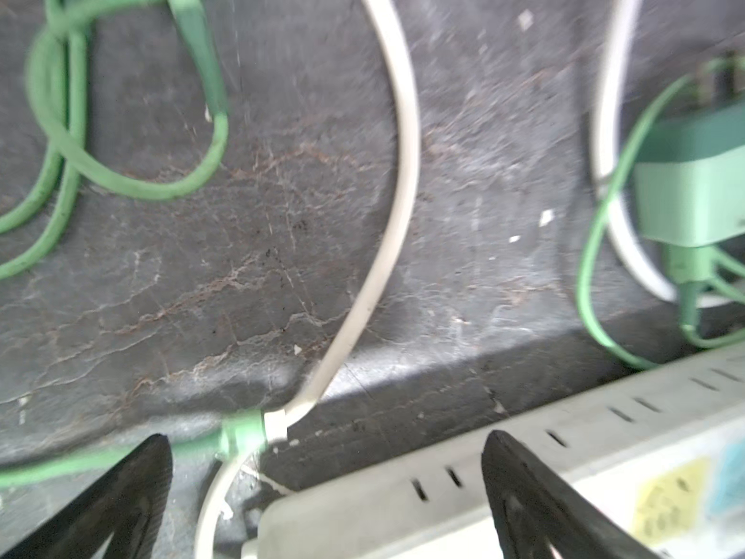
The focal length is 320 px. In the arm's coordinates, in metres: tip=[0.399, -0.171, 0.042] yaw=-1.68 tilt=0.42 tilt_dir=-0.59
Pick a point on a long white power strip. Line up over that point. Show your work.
Long white power strip: at (668, 445)
Going straight down, the gripper lands at: (311, 410)
Error right in the picture: about 0.118 m
Error up in the picture: about -0.008 m
Picture right, in the arm's axes = (cos(yaw), sin(yaw)) = (cos(-1.68), sin(-1.68)) = (-0.109, -0.994)
Picture up, in the arm's axes = (-sin(yaw), cos(yaw)) = (0.994, -0.109)
Move = error right * picture right + error up * picture up = 0.118 * (-0.109, -0.994) + (-0.008) * (0.994, -0.109) = (-0.021, -0.116) m
Goal = tip + move = (0.399, -0.171) + (-0.021, -0.116) = (0.378, -0.287) m
Distance to move = sqrt((-0.021)^2 + (-0.116)^2) = 0.118 m
Already lined up (within 0.02 m)? 0.118 >= 0.02, so no
